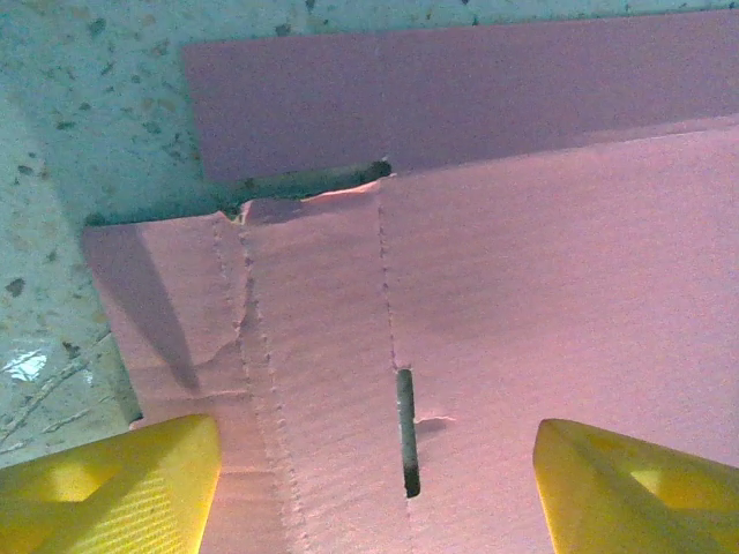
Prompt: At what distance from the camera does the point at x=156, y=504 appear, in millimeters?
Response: Roughly 70 millimetres

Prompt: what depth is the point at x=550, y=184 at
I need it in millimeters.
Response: Roughly 105 millimetres

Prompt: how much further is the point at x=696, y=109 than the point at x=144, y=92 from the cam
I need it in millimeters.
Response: Roughly 32 millimetres

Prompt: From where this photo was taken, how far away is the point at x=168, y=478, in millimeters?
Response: Roughly 73 millimetres

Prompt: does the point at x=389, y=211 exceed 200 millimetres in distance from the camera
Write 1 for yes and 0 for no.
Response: 0

